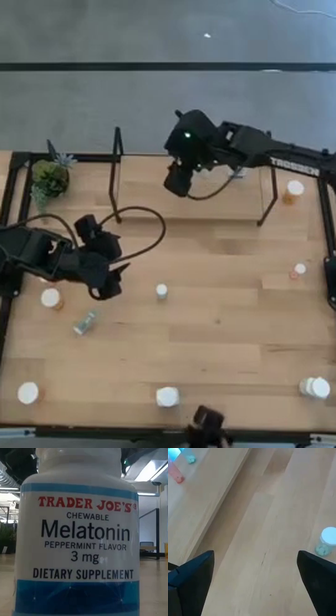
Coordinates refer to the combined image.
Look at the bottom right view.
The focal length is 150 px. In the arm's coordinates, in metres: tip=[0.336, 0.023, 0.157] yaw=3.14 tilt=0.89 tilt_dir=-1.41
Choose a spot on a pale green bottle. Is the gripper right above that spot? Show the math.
Pale green bottle: pixel (329, 541)
Spot straight below the gripper: (268, 594)
Error right in the image ~ 0.091 m
Error up in the image ~ 0.055 m
Image right, in the arm's axes = (cos(yaw), sin(yaw)) = (cos(3.14), sin(3.14)) = (-1.000, 0.002)
Image up, in the arm's axes = (-sin(yaw), cos(yaw)) = (-0.002, -1.000)
Move = error right * image right + error up * image up = 0.091 * (-1.000, 0.002) + 0.055 * (-0.002, -1.000) = (-0.091, -0.055) m
New position = tip + move = (0.336, 0.023) + (-0.091, -0.055) = (0.245, -0.032) m
Length of the move = sqrt((-0.091)**2 + (-0.055)**2) = 0.106 m
Lined up (within 0.02 m)? 0.106 >= 0.02, so no
